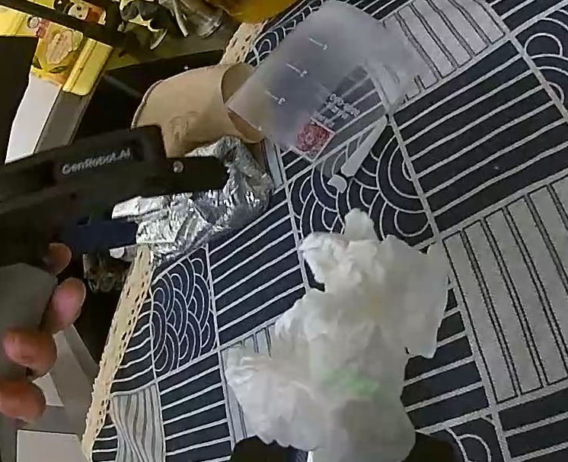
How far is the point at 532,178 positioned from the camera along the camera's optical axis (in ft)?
0.54

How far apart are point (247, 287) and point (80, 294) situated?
99 millimetres

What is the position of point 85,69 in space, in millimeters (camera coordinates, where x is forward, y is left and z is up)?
(675, 322, 263)

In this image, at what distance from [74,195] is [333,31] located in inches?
4.92

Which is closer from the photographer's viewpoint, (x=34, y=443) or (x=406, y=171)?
(x=406, y=171)

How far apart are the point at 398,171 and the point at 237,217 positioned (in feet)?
0.35

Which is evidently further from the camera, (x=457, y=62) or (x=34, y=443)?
(x=34, y=443)

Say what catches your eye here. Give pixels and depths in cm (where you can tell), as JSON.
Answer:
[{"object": "crumpled white tissue", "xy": [345, 354]}, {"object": "faucet", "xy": [11, 1], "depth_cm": 50.5}]

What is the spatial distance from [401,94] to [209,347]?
18.1cm

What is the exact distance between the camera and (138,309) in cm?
35.1

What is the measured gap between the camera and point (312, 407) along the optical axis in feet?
0.29

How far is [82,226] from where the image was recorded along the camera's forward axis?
0.906 feet

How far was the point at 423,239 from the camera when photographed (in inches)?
7.60

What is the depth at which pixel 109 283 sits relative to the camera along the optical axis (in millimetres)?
526

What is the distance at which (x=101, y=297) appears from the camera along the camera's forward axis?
545mm

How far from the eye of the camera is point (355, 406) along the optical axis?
85mm

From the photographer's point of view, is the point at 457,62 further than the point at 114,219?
No

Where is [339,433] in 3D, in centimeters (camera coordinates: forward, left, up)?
(8.4, -1.0, -3.9)
